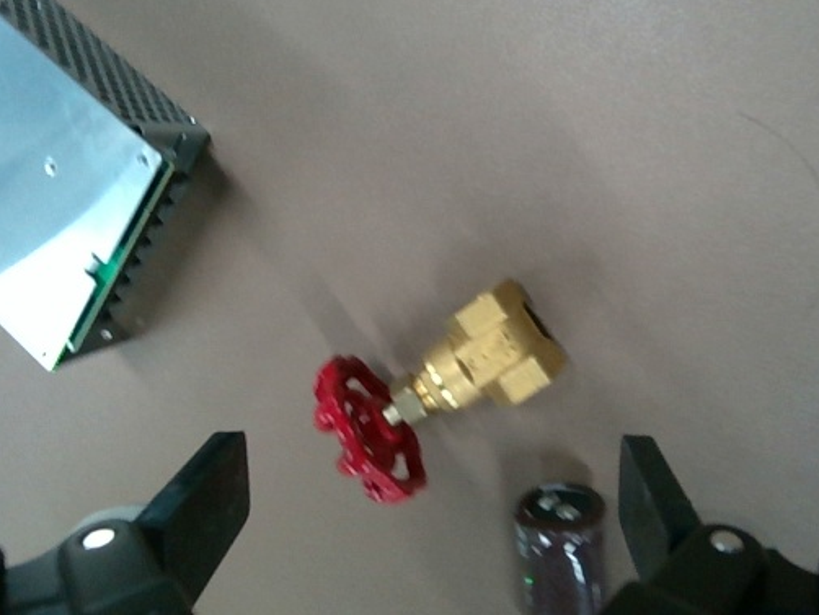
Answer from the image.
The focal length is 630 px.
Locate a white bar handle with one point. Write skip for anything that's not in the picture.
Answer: skip
Q: lateral offset of the capacitor near [558, 550] from the end effector's fingertips. Round it. Tell me briefly. Write skip for anything that's not in the picture.
Answer: Close to 0.04 m right.
At which pixel can you see a brass valve, and how far away, in metres? Write skip for anything that's not in the picture.
Answer: [444, 395], 0.20 m
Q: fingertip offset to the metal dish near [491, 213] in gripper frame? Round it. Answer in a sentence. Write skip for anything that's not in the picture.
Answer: skip
